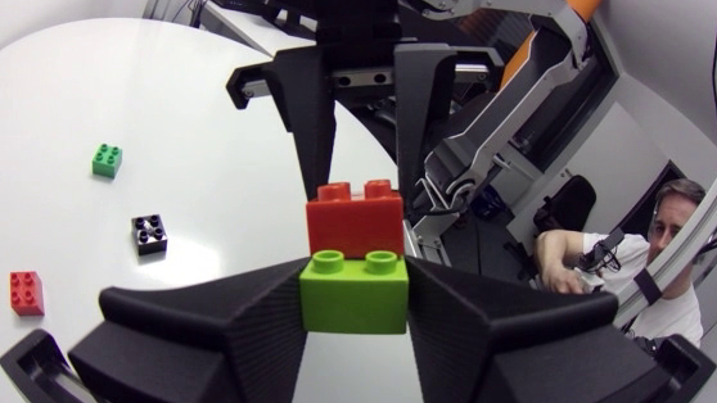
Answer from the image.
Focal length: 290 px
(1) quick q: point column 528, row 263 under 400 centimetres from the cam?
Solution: Yes
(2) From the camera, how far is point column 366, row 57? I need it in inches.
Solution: Approximately 5.7 inches
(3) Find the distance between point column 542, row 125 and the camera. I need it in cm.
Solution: Approximately 298.9 centimetres
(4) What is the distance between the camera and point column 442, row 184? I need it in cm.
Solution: Approximately 41.0 centimetres
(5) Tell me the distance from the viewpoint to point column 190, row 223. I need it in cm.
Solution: Approximately 27.6 centimetres
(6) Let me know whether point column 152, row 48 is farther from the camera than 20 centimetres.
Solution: Yes
